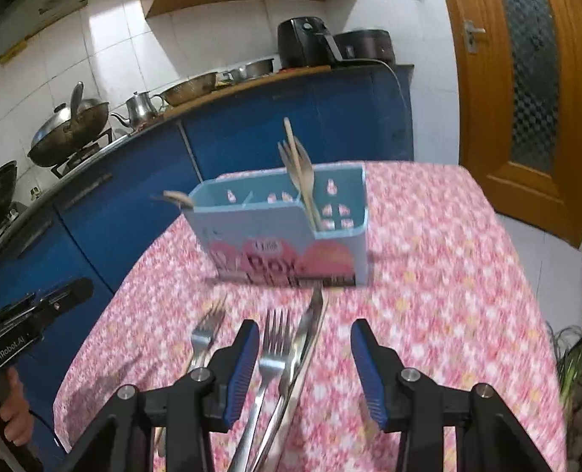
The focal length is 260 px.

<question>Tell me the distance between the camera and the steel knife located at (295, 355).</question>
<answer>~20.9 cm</answer>
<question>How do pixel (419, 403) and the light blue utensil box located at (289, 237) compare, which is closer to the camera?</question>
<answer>pixel (419, 403)</answer>
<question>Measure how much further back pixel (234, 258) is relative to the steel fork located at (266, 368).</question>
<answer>~7.6 cm</answer>
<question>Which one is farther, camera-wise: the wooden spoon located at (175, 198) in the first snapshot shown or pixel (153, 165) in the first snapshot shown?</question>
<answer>pixel (153, 165) in the first snapshot shown</answer>
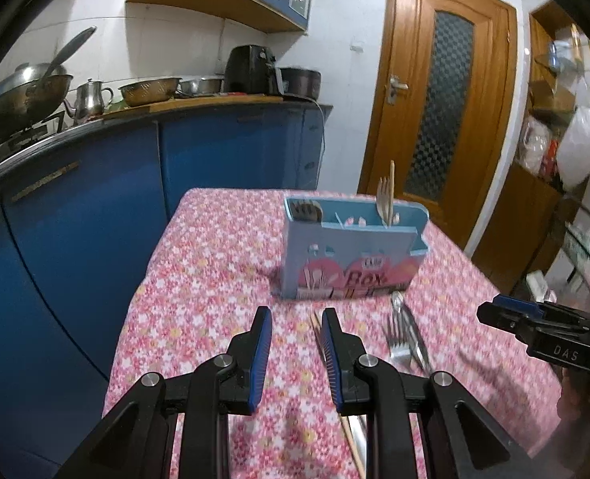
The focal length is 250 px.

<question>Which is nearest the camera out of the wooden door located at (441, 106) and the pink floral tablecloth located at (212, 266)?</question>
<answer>the pink floral tablecloth</answer>
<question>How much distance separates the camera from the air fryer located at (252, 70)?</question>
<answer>~93.7 cm</answer>
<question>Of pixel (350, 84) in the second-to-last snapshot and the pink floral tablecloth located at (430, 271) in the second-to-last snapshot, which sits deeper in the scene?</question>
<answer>pixel (350, 84) in the second-to-last snapshot</answer>
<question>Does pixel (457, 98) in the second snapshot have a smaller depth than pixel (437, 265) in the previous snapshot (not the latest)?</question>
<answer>nope</answer>
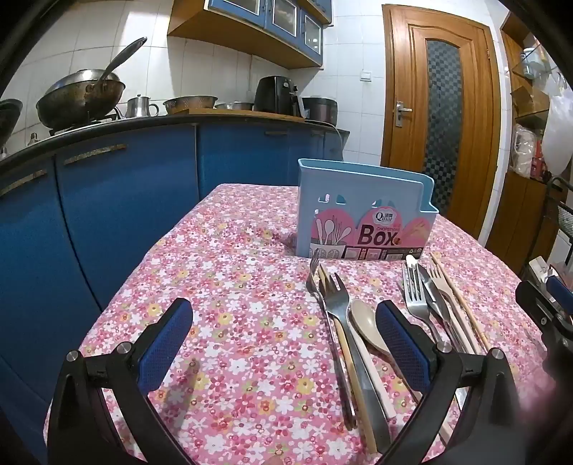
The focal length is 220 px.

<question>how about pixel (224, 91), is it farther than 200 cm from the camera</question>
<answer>nope</answer>
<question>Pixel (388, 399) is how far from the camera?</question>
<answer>~10.3 cm</answer>
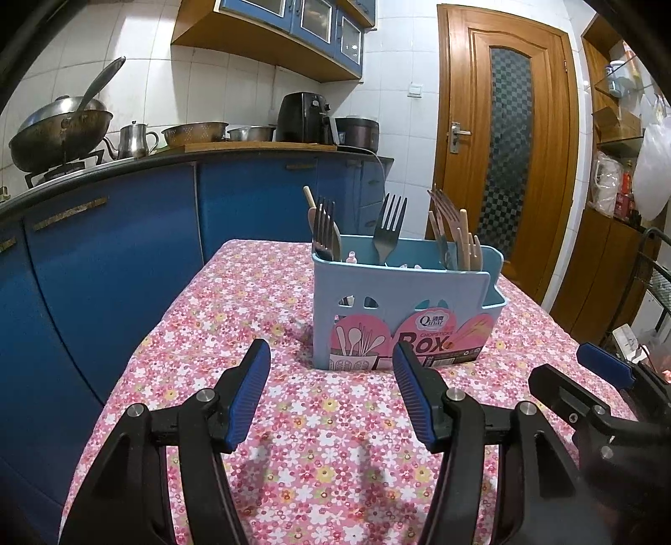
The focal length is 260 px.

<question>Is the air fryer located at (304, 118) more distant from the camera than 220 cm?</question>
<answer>nope</answer>
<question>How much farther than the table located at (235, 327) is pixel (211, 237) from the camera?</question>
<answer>~27.8 cm</answer>
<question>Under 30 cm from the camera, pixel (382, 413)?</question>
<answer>yep</answer>
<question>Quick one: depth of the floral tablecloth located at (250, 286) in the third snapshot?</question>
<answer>~21.0 cm</answer>
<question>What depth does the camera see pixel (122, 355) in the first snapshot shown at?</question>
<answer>~24.9 cm</answer>
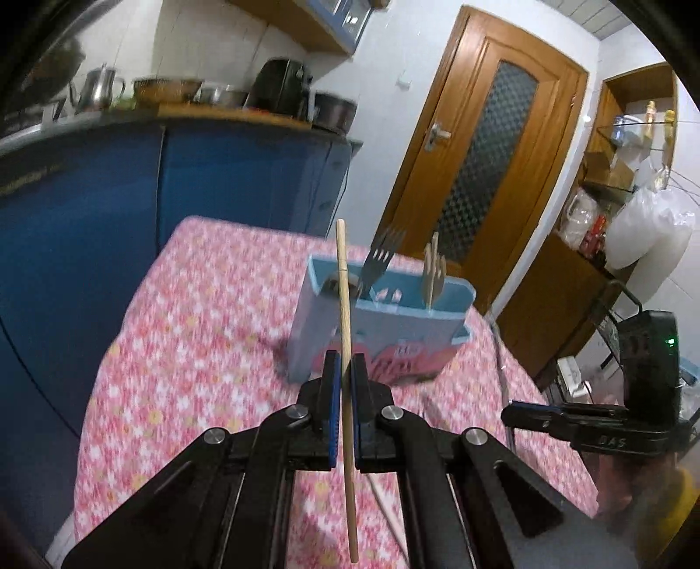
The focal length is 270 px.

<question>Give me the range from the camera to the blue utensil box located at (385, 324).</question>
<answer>~21.7 cm</answer>
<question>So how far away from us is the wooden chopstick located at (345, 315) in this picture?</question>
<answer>~13.2 cm</answer>
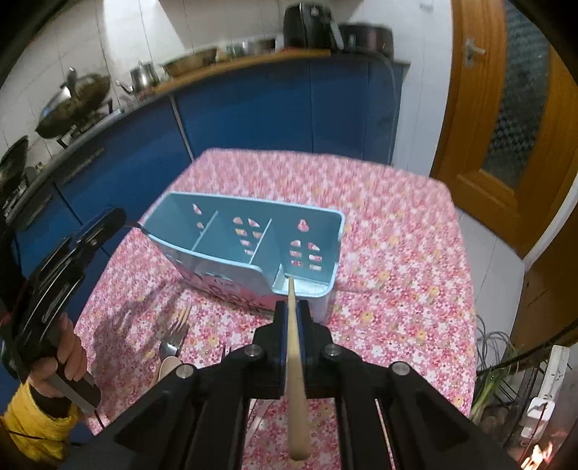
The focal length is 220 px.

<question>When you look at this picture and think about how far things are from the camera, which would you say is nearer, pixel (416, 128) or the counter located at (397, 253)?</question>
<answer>the counter located at (397, 253)</answer>
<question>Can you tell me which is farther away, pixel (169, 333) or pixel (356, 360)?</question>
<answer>pixel (169, 333)</answer>
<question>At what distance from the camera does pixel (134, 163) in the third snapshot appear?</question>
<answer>~38.9 cm</answer>
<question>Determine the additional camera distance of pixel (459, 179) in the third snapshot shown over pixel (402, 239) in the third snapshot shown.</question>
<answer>~84.9 cm</answer>
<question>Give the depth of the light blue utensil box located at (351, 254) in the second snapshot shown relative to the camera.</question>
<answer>~26.3 cm</answer>
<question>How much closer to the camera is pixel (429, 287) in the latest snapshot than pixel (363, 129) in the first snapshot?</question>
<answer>81.8 cm</answer>
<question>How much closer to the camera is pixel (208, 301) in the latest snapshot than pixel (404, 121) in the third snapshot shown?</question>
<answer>89.6 cm</answer>
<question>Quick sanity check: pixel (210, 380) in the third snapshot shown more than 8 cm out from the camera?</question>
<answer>yep</answer>
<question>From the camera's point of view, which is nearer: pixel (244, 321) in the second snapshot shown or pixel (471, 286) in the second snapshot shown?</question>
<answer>pixel (244, 321) in the second snapshot shown</answer>
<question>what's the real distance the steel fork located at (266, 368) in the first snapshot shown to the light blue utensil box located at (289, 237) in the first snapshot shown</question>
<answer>~12.0 cm</answer>
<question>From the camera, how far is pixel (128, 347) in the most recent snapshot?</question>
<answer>~21.6 cm</answer>
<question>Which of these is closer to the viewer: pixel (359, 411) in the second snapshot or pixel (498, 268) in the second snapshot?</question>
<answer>pixel (359, 411) in the second snapshot</answer>
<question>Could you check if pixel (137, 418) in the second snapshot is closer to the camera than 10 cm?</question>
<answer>yep</answer>
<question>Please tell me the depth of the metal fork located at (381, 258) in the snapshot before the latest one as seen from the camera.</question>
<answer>~25.1 cm</answer>
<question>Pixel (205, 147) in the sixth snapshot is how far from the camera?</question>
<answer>~55.9 cm</answer>
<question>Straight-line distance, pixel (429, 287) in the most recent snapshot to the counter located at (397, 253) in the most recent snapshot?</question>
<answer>~6.2 cm</answer>
